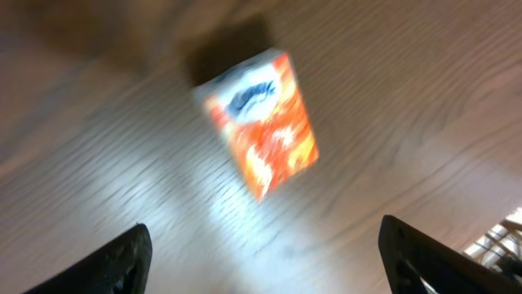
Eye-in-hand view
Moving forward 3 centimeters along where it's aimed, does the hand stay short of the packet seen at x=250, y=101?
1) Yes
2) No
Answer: 1)
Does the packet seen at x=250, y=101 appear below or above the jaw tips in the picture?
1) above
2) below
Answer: 1)
